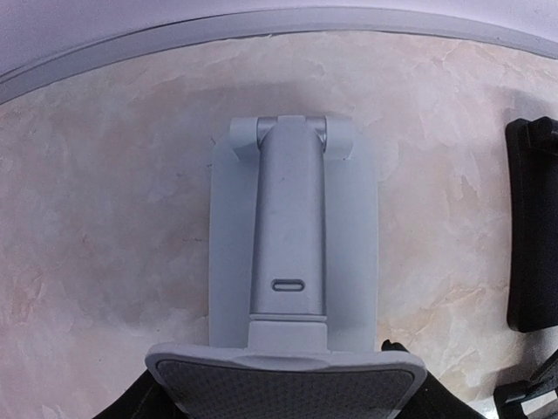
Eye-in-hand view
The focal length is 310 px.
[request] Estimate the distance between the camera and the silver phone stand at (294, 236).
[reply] The distance from the camera to the silver phone stand at (294, 236) comes out to 82 millimetres.
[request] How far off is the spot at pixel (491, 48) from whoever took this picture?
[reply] The distance between the lens and the spot at pixel (491, 48) is 141 millimetres.
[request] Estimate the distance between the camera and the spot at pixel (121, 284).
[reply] Measured from the camera, the spot at pixel (121, 284) is 124 millimetres away.
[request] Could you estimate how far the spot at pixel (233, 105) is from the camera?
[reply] From the lens, the spot at pixel (233, 105) is about 134 millimetres away.
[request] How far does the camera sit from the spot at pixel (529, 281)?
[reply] Seen from the camera, the spot at pixel (529, 281) lies at a depth of 119 millimetres.
